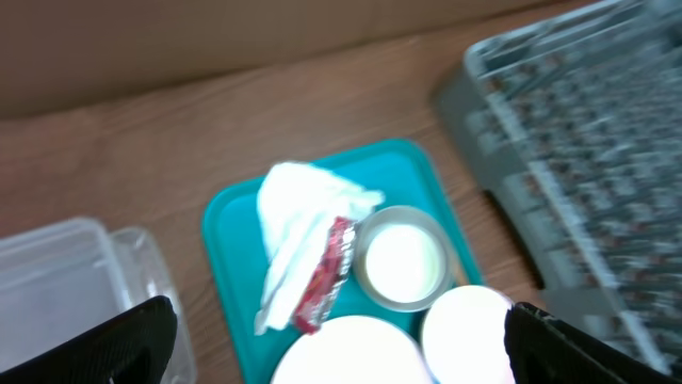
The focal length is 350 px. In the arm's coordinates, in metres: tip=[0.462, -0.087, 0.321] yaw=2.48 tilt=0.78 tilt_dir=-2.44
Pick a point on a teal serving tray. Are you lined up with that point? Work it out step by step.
Teal serving tray: pixel (387, 165)
Going straight down, the gripper lands at: (288, 303)
Offset right in the picture: about 0.126 m
Offset up in the picture: about 0.179 m
Picture right, in the arm's axes = (cos(yaw), sin(yaw)) = (cos(2.48), sin(2.48)) = (-0.789, 0.614)
Picture up, in the arm's axes = (-sin(yaw), cos(yaw)) = (-0.614, -0.789)
Move = offset right * picture right + offset up * picture up = 0.126 * (-0.789, 0.614) + 0.179 * (-0.614, -0.789) = (-0.209, -0.064) m
New position = tip + move = (0.462, -0.087) + (-0.209, -0.064) = (0.253, -0.151) m
Length of the move = sqrt((-0.209)^2 + (-0.064)^2) = 0.219 m
Lined up (within 0.02 m)? 0.219 >= 0.02, so no
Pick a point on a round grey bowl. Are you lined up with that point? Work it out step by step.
Round grey bowl: pixel (401, 213)
Going straight down, the gripper lands at: (288, 303)
Offset right in the picture: about 0.126 m
Offset up in the picture: about 0.102 m
Picture right, in the arm's axes = (cos(yaw), sin(yaw)) = (cos(2.48), sin(2.48)) = (-0.789, 0.614)
Picture up, in the arm's axes = (-sin(yaw), cos(yaw)) = (-0.614, -0.789)
Move = offset right * picture right + offset up * picture up = 0.126 * (-0.789, 0.614) + 0.102 * (-0.614, -0.789) = (-0.162, -0.003) m
New position = tip + move = (0.462, -0.087) + (-0.162, -0.003) = (0.300, -0.090) m
Length of the move = sqrt((-0.162)^2 + (-0.003)^2) = 0.162 m
Lined up (within 0.02 m)? 0.162 >= 0.02, so no
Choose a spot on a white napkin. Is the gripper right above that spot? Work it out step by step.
White napkin: pixel (306, 196)
Going straight down, the gripper lands at: (288, 303)
Offset right in the picture: about 0.017 m
Offset up in the picture: about 0.126 m
Picture right, in the arm's axes = (cos(yaw), sin(yaw)) = (cos(2.48), sin(2.48)) = (-0.789, 0.614)
Picture up, in the arm's axes = (-sin(yaw), cos(yaw)) = (-0.614, -0.789)
Move = offset right * picture right + offset up * picture up = 0.017 * (-0.789, 0.614) + 0.126 * (-0.614, -0.789) = (-0.091, -0.089) m
New position = tip + move = (0.462, -0.087) + (-0.091, -0.089) = (0.371, -0.176) m
Length of the move = sqrt((-0.091)^2 + (-0.089)^2) = 0.127 m
Lined up (within 0.02 m)? 0.127 >= 0.02, so no
